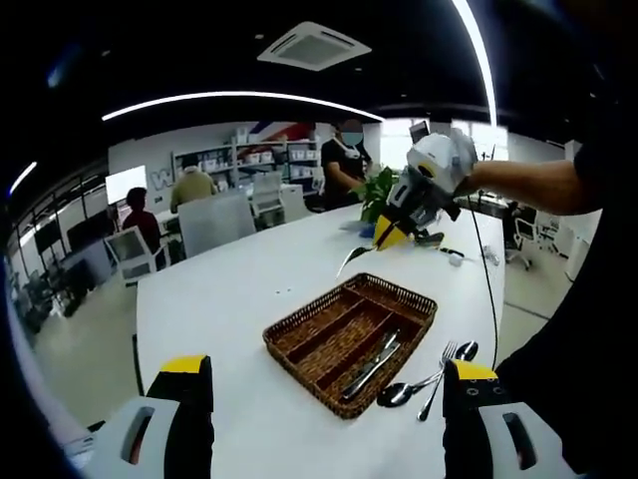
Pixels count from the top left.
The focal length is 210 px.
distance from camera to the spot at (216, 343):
42 centimetres.
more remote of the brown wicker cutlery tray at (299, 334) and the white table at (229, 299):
The white table.
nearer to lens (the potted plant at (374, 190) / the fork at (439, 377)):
The fork.
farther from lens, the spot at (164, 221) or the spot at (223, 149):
The spot at (223, 149).
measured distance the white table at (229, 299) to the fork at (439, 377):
59 centimetres.
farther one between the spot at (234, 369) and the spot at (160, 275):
The spot at (160, 275).
